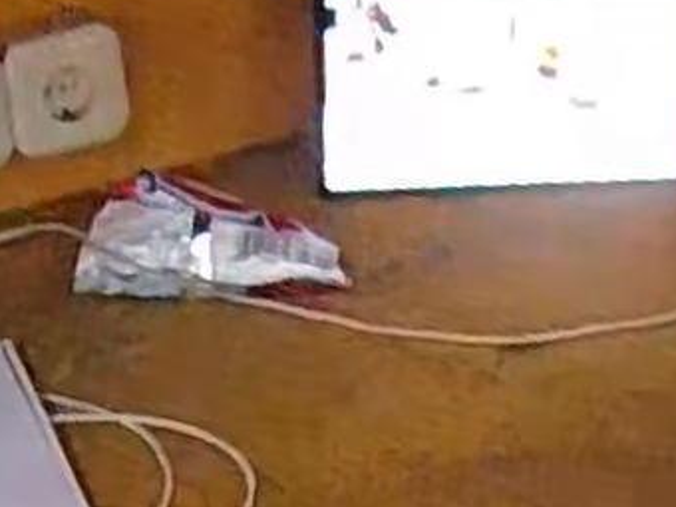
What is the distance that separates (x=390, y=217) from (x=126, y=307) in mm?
207

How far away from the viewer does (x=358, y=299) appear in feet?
3.115

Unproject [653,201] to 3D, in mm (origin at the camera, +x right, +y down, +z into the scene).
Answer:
(204, -32, 1015)

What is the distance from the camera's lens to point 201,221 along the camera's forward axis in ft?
2.970

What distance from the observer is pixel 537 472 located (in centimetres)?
73.8

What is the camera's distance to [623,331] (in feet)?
2.828

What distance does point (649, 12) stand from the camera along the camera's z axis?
100.9 cm

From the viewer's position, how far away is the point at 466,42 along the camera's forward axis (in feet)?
3.337

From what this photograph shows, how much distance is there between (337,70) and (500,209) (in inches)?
5.65

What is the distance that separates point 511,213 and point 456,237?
4.5cm

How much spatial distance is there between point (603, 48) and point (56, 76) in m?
0.360

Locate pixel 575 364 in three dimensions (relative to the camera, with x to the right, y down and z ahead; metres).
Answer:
(0.128, 0.061, 0.828)

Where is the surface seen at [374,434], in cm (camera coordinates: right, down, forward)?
(1.9, 9.3, 76.3)

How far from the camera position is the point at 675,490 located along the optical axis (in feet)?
2.360

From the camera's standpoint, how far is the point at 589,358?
835 mm

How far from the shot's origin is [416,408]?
78.7 cm
